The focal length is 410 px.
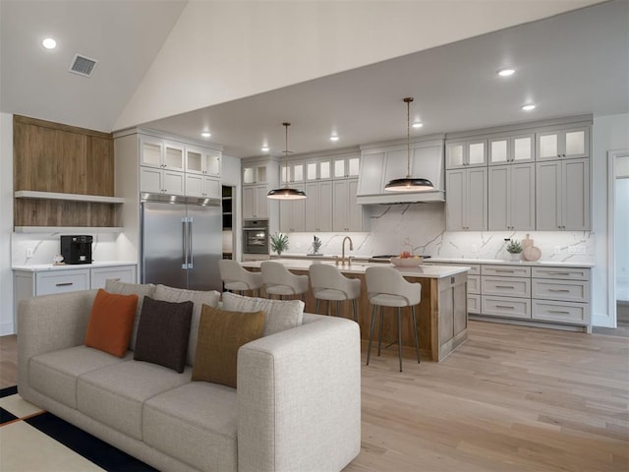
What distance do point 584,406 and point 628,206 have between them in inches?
260

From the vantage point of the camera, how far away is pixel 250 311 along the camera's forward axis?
94.2 inches

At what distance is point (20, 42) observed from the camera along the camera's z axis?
449 cm

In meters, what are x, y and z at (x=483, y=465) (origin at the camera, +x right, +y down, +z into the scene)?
(0.91, 1.24, 2.22)

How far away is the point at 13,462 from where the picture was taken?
2191 mm

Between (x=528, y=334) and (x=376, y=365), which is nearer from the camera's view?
(x=376, y=365)

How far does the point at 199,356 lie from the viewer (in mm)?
2318

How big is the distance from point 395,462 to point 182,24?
5216 millimetres

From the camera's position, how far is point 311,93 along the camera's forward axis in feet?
14.3

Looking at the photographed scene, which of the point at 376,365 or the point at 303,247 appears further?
the point at 303,247

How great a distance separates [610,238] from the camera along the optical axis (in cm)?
540

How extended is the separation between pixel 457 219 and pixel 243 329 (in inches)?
191

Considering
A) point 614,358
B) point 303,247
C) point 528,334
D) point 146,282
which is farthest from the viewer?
point 303,247

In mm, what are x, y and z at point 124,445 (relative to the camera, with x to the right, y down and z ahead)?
(-1013, 1118, 2182)

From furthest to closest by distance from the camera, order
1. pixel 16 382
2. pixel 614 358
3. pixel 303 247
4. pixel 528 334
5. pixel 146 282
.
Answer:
pixel 303 247 → pixel 146 282 → pixel 528 334 → pixel 614 358 → pixel 16 382

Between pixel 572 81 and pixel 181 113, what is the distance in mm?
4398

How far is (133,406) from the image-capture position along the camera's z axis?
2115 millimetres

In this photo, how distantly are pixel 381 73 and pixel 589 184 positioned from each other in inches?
133

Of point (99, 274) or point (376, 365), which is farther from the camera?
point (99, 274)

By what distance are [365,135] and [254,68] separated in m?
2.43

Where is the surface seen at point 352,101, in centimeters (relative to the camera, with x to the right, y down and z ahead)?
(43, -152, 465)

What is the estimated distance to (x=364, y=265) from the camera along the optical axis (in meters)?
4.95

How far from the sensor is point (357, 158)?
729 cm
